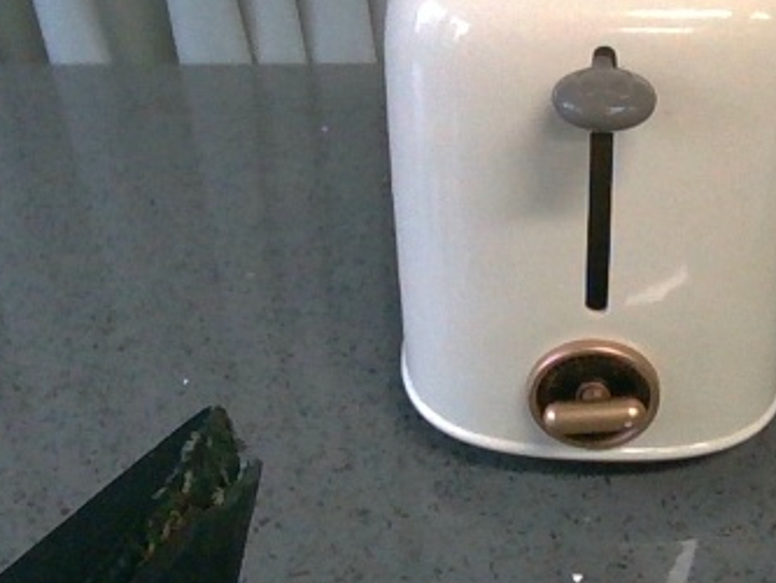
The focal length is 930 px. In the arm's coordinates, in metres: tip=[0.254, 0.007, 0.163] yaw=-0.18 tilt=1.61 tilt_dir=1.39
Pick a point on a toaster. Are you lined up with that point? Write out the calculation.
Toaster: pixel (602, 183)
Where the gripper would land if it went straight down: below the picture
Error right in the picture ~ 0.011 m
Error up in the picture ~ 0.133 m
Picture right, in the arm's axes = (cos(yaw), sin(yaw)) = (cos(-0.18), sin(-0.18)) = (0.984, -0.179)
Picture up, in the arm's axes = (-sin(yaw), cos(yaw)) = (0.179, 0.984)
Move = error right * picture right + error up * picture up = 0.011 * (0.984, -0.179) + 0.133 * (0.179, 0.984) = (0.035, 0.129) m
Target = tip + move = (0.254, 0.007) + (0.035, 0.129) = (0.289, 0.136) m
Length of the move = sqrt(0.035**2 + 0.129**2) = 0.134 m
Lined up (within 0.02 m)? 0.134 >= 0.02, so no
